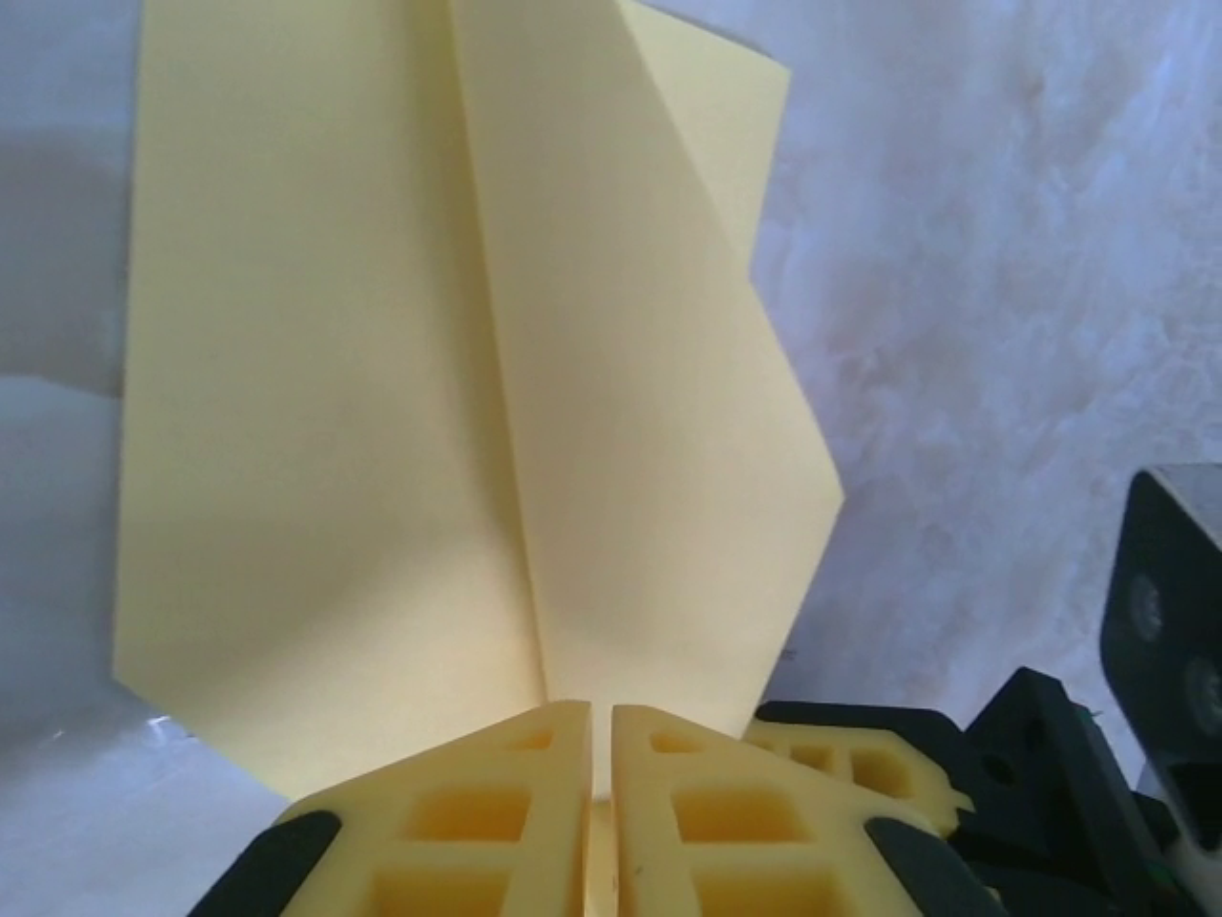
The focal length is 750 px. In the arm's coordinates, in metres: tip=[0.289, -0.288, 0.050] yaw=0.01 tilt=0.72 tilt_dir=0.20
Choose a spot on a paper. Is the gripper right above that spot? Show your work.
Paper: pixel (468, 463)
Where the gripper would land: (465, 631)
Error right in the picture ≈ 0.003 m
Error up in the picture ≈ 0.027 m
Picture right, in the arm's axes = (cos(yaw), sin(yaw)) = (cos(0.01), sin(0.01)) = (1.000, 0.010)
Picture up, in the arm's axes = (-sin(yaw), cos(yaw)) = (-0.010, 1.000)
Move = error right * picture right + error up * picture up = 0.003 * (1.000, 0.010) + 0.027 * (-0.010, 1.000) = (0.003, 0.027) m
Target = tip + move = (0.289, -0.288) + (0.003, 0.027) = (0.292, -0.261) m
Distance to move = sqrt(0.003^2 + 0.027^2) = 0.027 m
Lined up (within 0.02 m)? 0.027 >= 0.02, so no
